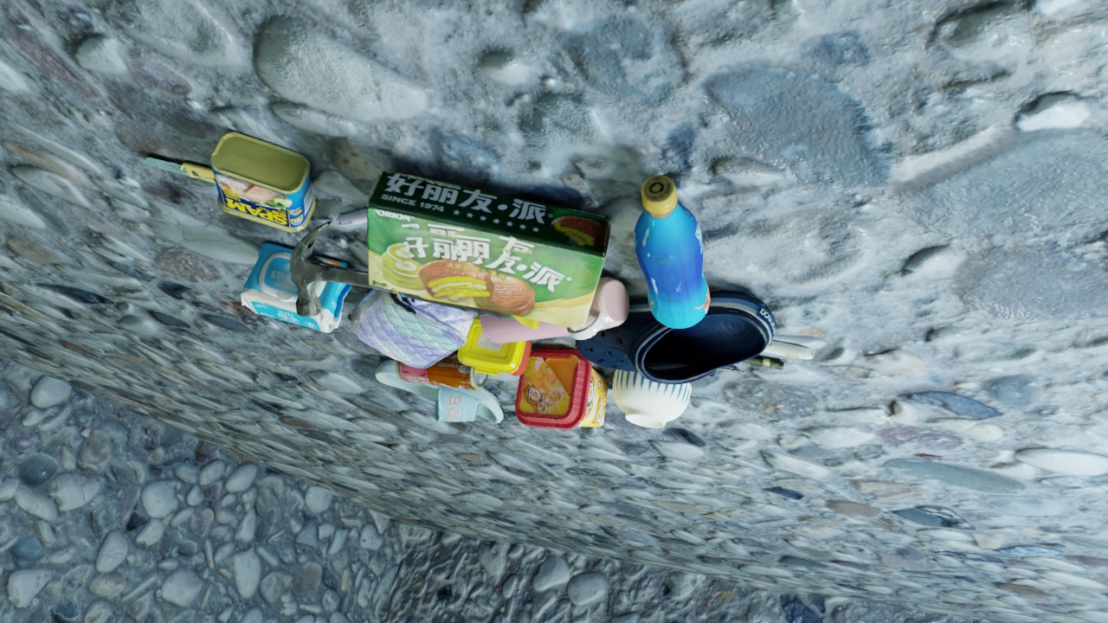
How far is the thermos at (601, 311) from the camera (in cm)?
95.6
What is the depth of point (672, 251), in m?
0.740
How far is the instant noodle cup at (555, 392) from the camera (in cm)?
118.3
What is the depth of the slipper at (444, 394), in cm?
141.8
